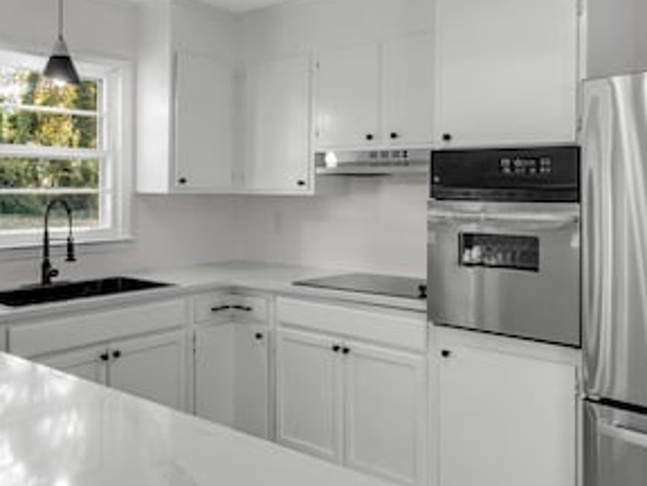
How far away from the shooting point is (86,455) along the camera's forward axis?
116 centimetres

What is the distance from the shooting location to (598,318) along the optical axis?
2198 mm

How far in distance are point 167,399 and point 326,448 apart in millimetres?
752

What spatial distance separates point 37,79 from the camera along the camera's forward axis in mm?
3301

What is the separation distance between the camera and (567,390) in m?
2.36

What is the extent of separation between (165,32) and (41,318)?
1.62 meters

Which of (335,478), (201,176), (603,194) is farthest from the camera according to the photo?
(201,176)

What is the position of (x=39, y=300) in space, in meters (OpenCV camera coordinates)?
(-1.28, 0.25, 3.10)

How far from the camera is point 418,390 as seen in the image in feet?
9.24

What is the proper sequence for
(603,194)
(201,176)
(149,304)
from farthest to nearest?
1. (201,176)
2. (149,304)
3. (603,194)

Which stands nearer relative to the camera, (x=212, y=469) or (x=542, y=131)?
(x=212, y=469)

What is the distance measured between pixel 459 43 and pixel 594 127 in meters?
0.68

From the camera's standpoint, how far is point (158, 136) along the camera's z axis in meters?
3.54

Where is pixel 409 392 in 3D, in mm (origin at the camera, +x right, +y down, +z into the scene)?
(350, 593, 2852)

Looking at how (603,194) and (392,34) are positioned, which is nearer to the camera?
(603,194)

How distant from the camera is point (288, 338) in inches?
128

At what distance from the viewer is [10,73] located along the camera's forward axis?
10.5ft

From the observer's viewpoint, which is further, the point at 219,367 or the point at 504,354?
the point at 219,367

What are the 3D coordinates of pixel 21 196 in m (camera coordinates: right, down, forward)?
(-1.47, -0.23, 3.27)

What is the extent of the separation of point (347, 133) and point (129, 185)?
1233 mm

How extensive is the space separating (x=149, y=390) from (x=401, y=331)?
115cm

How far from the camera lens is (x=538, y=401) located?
2.43 m

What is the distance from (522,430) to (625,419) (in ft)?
1.32
